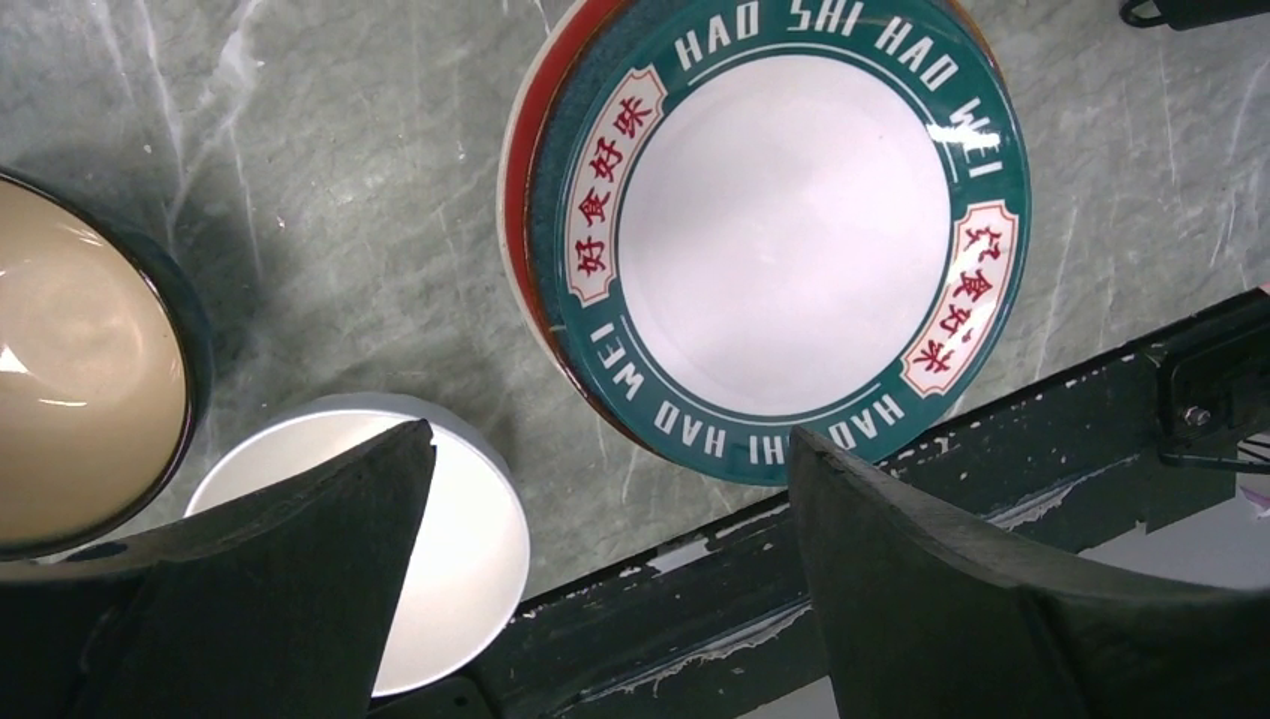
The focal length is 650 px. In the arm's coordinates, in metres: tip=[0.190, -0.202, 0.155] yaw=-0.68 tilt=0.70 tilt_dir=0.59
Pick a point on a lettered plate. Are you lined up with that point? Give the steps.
Lettered plate: at (778, 202)
Spot straight below the gripper: (553, 348)
Error right in the image ≈ 0.093 m
Error up in the image ≈ 0.056 m
Image right, in the arm's axes = (cos(yaw), sin(yaw)) = (cos(-0.68), sin(-0.68)) = (0.778, -0.629)
Image up, in the arm's axes = (-sin(yaw), cos(yaw)) = (0.629, 0.778)
Move = error right × image right + error up × image up = 0.093 × (0.778, -0.629) + 0.056 × (0.629, 0.778) = (0.108, -0.015) m
New position = tip + move = (0.190, -0.202) + (0.108, -0.015) = (0.298, -0.217) m
Length of the move = √(0.108² + (-0.015)²) = 0.109 m
Lined up (within 0.02 m)? 0.109 ≥ 0.02, so no
